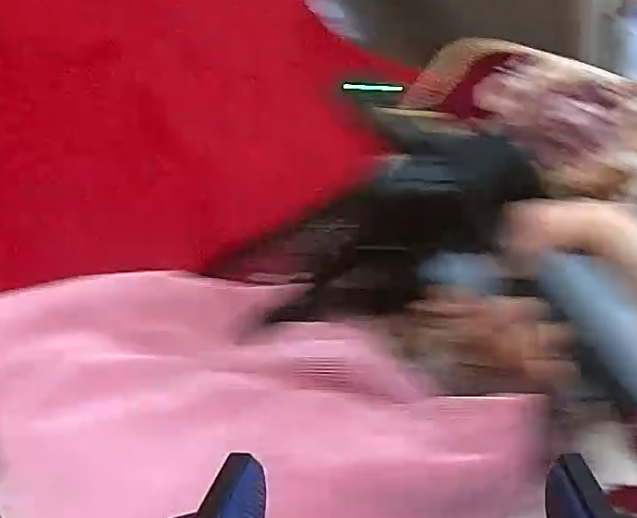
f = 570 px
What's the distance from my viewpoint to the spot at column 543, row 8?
That's 0.779 m.
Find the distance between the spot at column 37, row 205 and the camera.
The depth is 0.488 m.
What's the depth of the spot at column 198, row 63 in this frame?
Its depth is about 0.606 m.
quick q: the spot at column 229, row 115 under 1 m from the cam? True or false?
true
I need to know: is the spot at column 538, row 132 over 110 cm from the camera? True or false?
false
